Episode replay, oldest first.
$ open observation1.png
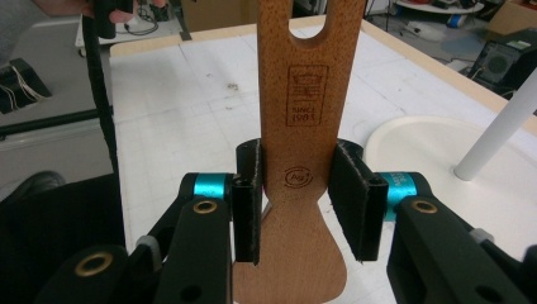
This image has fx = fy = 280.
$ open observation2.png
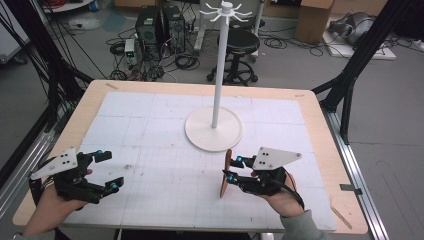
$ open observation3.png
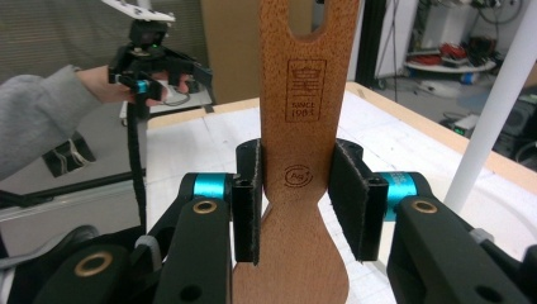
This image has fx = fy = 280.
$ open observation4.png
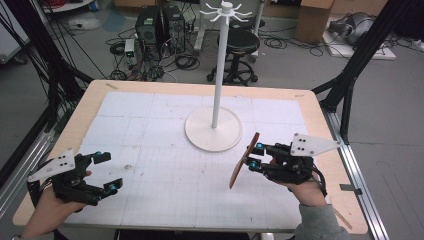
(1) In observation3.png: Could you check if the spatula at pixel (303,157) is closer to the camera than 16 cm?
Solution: yep
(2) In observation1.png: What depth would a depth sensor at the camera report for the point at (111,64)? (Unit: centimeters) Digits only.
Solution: 46.2
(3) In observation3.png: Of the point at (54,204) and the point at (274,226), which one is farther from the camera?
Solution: point at (54,204)
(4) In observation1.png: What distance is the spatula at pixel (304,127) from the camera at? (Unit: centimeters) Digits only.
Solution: 8.8
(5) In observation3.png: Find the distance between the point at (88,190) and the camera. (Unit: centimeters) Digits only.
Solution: 137.4
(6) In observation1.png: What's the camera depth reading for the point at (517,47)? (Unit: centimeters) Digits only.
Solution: 127.4
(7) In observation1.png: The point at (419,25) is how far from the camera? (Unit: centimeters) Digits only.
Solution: 234.9
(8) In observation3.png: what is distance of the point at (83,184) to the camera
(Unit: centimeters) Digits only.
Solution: 137.4
